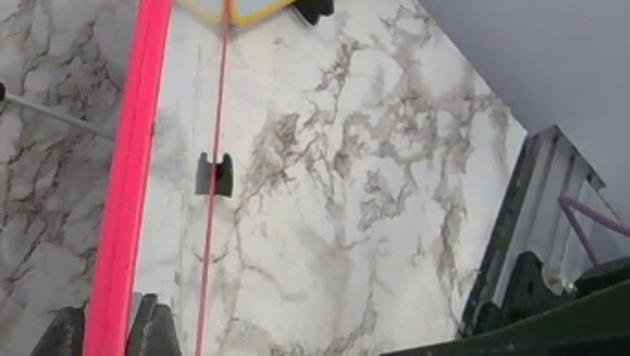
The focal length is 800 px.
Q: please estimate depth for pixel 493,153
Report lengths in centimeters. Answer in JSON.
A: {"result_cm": 82.8}
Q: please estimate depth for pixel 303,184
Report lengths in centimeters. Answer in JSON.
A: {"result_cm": 59.1}
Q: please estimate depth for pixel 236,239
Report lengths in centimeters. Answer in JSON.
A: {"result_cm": 51.7}
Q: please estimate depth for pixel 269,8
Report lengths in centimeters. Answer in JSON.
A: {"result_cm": 61.5}
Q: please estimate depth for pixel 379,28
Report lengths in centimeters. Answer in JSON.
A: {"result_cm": 78.0}
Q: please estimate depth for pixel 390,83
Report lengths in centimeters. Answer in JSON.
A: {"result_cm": 74.7}
